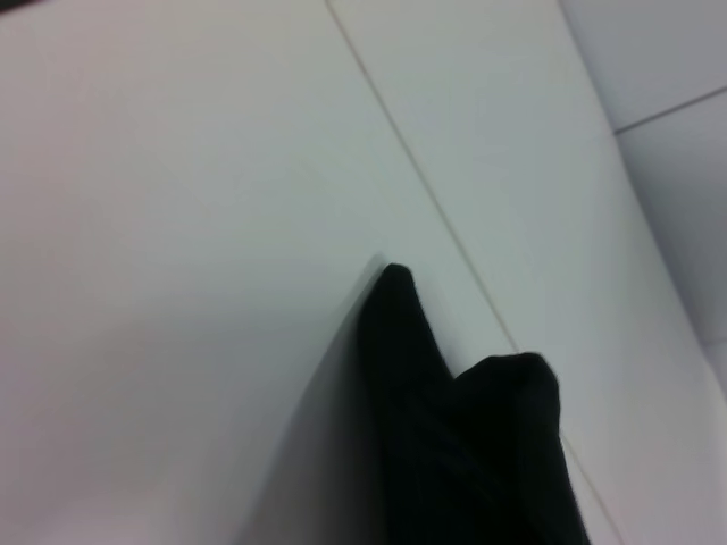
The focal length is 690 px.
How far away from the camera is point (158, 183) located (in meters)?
0.217

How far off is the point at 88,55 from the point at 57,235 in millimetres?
61

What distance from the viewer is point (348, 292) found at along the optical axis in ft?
0.946

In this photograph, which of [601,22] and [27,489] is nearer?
[27,489]

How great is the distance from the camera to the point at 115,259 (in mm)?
195

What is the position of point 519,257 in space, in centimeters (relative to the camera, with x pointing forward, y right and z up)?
(47.7, 11.3, 1.3)

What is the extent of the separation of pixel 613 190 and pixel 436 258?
0.532 metres

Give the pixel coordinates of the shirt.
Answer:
(456, 432)

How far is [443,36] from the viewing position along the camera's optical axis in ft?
1.568

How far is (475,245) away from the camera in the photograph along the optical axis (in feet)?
1.372

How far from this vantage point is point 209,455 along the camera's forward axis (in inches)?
7.98

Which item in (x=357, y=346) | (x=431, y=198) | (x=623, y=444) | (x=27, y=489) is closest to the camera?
(x=27, y=489)

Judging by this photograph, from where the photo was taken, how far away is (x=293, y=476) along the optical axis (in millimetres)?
229

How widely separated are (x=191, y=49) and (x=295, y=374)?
0.400 ft

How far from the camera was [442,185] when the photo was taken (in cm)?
40.3

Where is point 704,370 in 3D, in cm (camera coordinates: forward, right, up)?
(98.7, 49.2, -13.3)

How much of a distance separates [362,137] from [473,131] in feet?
0.519
